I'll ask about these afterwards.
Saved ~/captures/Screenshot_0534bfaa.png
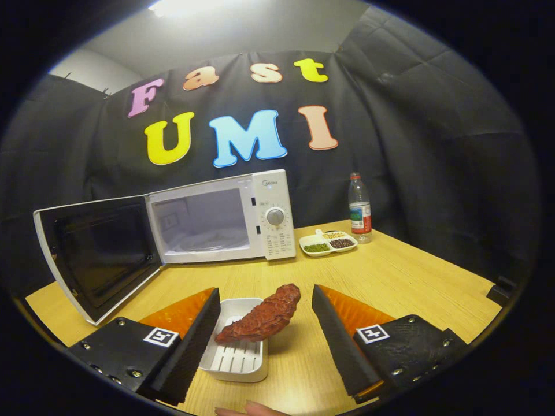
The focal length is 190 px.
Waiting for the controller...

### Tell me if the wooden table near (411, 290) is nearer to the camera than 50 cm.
Yes

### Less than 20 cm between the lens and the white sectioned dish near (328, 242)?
No

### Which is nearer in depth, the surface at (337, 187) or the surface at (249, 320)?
The surface at (249, 320)

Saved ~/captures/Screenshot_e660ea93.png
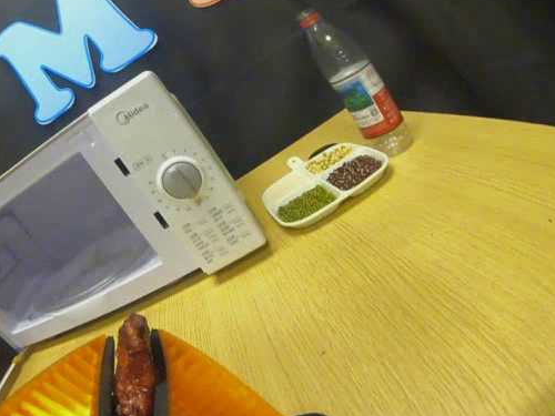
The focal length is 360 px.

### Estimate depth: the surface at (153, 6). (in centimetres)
66.5 cm

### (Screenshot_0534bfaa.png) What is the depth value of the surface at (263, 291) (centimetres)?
31.6 cm

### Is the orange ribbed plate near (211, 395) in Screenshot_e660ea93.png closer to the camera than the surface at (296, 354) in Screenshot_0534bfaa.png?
Yes

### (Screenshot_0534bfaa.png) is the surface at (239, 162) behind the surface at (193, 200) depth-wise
Yes

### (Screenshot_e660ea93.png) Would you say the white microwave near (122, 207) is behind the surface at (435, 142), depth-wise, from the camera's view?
No

